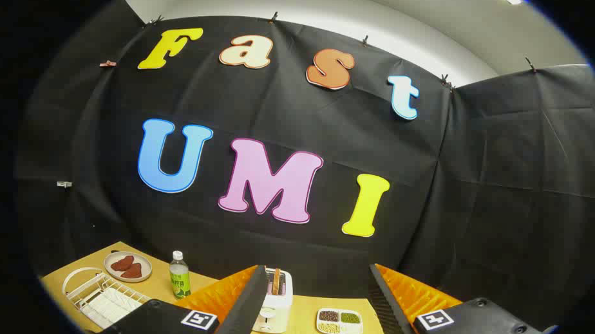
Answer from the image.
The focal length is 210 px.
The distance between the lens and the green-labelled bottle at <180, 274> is 0.424 metres.
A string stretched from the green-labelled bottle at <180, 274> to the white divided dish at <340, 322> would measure 0.494 metres.
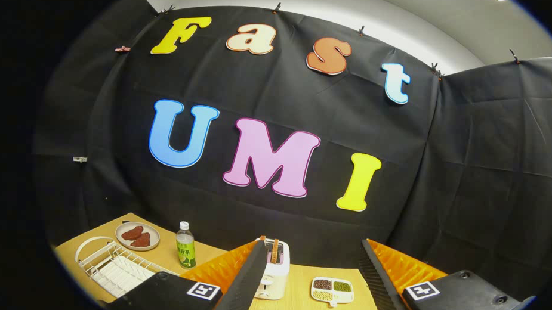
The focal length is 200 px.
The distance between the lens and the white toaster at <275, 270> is 0.413 metres.
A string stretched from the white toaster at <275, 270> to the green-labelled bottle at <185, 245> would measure 0.270 metres.
